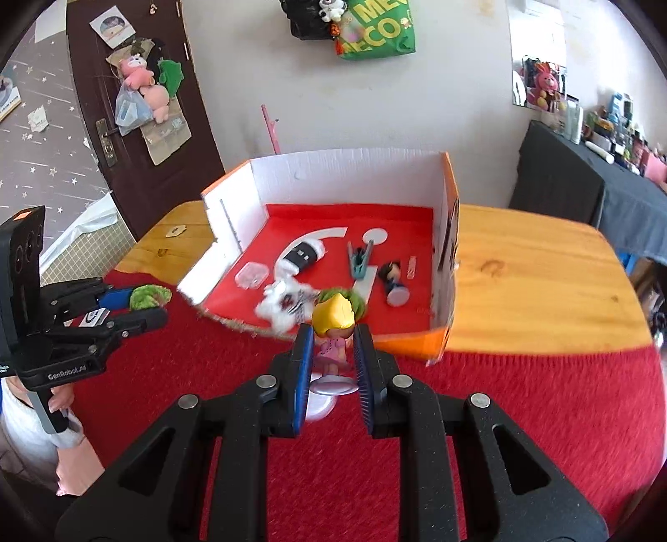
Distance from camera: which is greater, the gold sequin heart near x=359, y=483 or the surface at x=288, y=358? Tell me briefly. I can't answer that: there isn't a gold sequin heart in the photo.
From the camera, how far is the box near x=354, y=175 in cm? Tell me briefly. The camera is 32.8 centimeters from the box near x=354, y=175.
